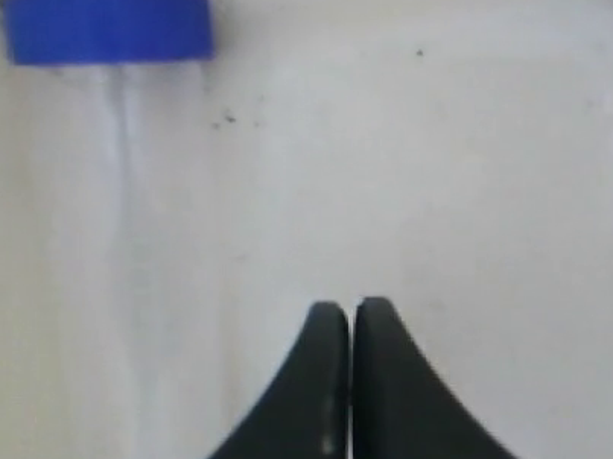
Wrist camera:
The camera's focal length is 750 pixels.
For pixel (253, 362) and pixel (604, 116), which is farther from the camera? I'd go with pixel (253, 362).
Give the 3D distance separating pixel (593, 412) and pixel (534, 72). Roughly 64mm in a straight line.
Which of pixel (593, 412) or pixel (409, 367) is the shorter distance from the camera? Pretty sure it's pixel (409, 367).
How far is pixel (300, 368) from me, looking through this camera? I'd estimate 95mm.
